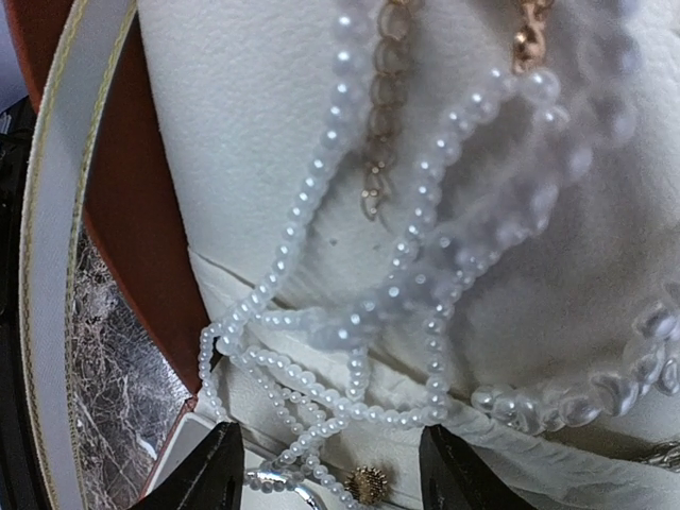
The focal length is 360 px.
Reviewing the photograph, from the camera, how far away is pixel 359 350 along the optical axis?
0.222ft

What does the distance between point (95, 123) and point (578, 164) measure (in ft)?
0.210

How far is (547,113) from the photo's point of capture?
0.033 metres

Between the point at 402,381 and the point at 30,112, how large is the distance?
0.458 meters

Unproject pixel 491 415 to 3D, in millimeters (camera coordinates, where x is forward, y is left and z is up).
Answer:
(65, -33, -33)

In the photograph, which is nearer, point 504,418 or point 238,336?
point 504,418

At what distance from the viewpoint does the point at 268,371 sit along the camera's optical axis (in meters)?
0.099

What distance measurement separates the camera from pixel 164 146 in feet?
0.197

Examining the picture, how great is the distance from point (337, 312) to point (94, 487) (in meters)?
0.193

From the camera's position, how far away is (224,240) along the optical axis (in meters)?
0.069

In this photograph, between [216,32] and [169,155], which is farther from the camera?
[169,155]

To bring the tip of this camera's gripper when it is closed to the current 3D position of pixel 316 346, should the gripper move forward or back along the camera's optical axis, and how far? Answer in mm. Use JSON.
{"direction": "back", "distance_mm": 21}

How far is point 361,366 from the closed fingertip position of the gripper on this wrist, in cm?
3.9

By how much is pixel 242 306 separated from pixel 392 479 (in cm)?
7.1

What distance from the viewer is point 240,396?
11.3 centimetres

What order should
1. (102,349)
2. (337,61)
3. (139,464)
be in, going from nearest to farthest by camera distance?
1. (337,61)
2. (139,464)
3. (102,349)

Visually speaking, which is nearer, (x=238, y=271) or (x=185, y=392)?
(x=238, y=271)

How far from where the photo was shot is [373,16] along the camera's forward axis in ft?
0.112

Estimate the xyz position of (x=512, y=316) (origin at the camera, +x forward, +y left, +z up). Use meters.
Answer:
(0.051, -0.028, -0.009)

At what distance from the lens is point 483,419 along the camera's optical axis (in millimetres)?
67

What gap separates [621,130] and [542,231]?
0.64 inches

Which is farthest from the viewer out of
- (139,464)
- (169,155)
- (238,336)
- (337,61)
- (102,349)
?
(102,349)

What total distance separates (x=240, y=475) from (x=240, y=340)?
43 mm

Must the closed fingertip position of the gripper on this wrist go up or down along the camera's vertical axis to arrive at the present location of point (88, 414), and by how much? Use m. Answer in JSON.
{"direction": "down", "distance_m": 0.038}

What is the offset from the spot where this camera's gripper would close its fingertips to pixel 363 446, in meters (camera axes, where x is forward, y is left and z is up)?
(0.003, -0.009, -0.004)

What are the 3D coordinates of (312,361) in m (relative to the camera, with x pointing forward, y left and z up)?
(0.080, 0.004, -0.024)

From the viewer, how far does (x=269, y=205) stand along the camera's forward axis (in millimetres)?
57
